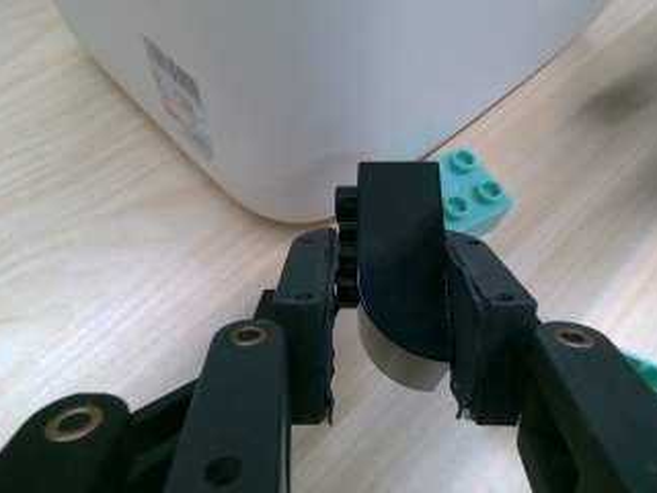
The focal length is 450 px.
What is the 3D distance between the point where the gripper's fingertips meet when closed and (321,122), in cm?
4.3

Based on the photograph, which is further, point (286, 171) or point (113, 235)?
point (113, 235)

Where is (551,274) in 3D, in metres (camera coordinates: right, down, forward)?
(0.088, 0.011, 0.171)

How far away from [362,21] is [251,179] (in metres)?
0.065

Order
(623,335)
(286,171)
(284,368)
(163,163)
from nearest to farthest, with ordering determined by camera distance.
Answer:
(284,368)
(286,171)
(623,335)
(163,163)

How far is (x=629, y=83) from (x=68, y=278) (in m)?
0.283

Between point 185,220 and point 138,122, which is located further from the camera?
point 138,122

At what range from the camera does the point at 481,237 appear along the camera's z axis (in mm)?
176

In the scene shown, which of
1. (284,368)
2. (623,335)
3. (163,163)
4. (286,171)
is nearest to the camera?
(284,368)

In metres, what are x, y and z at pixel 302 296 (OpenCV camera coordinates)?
(-0.004, 0.009, 0.079)

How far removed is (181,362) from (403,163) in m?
0.094

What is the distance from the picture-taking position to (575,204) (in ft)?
0.623

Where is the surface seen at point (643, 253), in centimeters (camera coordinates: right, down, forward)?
(13.2, 0.3, 18.0)

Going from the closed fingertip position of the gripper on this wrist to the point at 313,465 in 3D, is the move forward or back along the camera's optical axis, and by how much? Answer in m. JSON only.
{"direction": "forward", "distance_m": 0.020}

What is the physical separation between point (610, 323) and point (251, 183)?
141 millimetres

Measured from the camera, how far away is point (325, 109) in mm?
110

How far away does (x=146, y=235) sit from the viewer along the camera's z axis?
0.167 meters

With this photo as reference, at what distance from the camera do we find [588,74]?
234 millimetres

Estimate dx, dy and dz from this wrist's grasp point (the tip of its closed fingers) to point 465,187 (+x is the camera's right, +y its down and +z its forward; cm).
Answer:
(3.6, -2.9, 5.2)

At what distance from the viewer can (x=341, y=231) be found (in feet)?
0.365

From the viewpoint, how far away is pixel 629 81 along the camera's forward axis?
235 millimetres

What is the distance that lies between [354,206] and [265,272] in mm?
61

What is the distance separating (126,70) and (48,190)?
0.056 metres

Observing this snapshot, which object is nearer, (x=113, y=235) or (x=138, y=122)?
(x=113, y=235)

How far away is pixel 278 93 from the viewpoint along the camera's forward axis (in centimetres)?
10.5

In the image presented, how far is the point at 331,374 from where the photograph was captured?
0.279 feet

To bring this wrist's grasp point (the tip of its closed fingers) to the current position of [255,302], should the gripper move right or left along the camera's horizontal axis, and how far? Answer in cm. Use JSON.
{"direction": "left", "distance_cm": 4.0}
